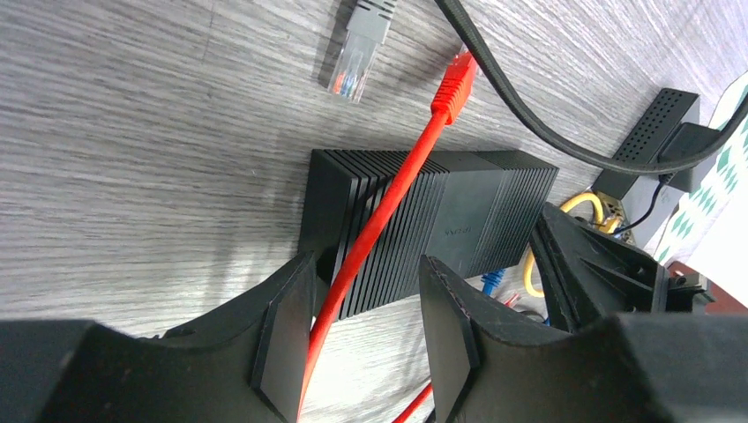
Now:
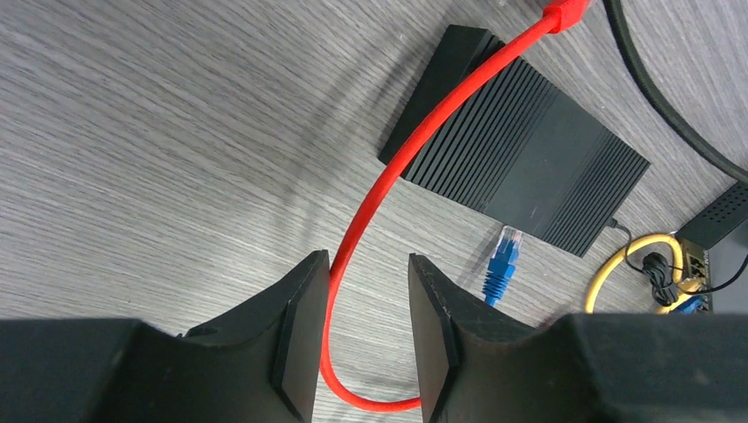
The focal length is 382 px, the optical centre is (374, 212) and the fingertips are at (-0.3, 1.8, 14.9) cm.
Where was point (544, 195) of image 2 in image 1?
[463, 249]
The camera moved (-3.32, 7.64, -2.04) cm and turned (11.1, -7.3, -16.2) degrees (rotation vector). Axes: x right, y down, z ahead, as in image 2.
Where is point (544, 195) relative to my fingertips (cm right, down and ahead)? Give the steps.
Match in image 1: (463, 249)
Lens distortion: small
Corrected for the turn = (463, 249) rotated by (-11.1, 7.3, 16.2) degrees = (495, 361)
Parallax in y = 361 - 195 = 166 px
Pixels from centre = 361 - 212 = 149 px
Depth = (focal length * move down - pixels from centre * move ahead) / parallax = (382 * 7.64 - 149 * (-2.04)) / 166 = (2918.48 - (-303.96)) / 166 = 3222.44 / 166 = 19.4 cm
Right of the camera = (x - centre x) * depth / focal length = (544 - 374) * 19.4 / 382 = 8.6 cm
Down from the camera = (y - centre y) * depth / focal length = (195 - 212) * 19.4 / 382 = -0.9 cm
From the fingertips = (right, down, depth) - fingertips = (8.6, -0.9, 19.4) - (-0.3, 1.8, 14.9) = (8.9, -2.7, 4.5) cm
Would closing now pinch that exact spot? no
